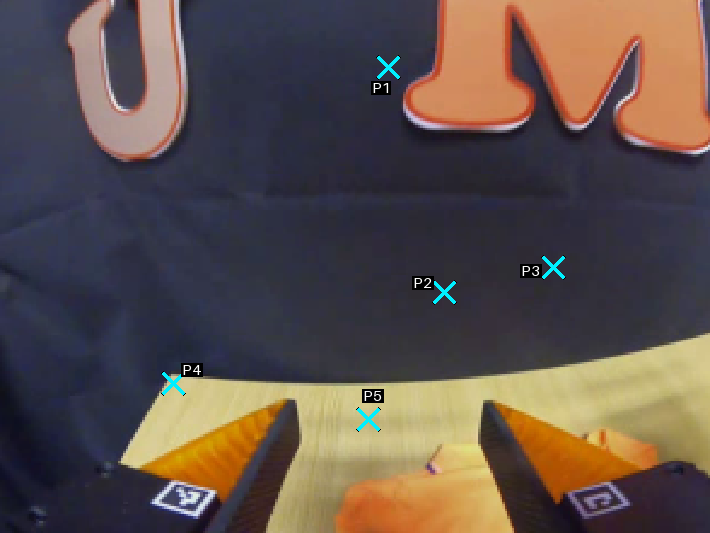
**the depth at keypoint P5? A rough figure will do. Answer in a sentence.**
The picture puts keypoint P5 at a depth of 46 cm.

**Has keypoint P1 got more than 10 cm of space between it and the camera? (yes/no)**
Yes

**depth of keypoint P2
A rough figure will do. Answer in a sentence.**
Keypoint P2 has a depth from the camera of 38 cm.

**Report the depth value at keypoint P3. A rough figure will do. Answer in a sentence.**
Keypoint P3 has a depth from the camera of 35 cm.

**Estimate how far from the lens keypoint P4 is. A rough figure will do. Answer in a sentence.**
The distance from the camera to keypoint P4 comes out to 54 cm.

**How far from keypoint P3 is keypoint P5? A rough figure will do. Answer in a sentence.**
Taking depth into account, keypoint P5 and keypoint P3 are 34 cm apart.

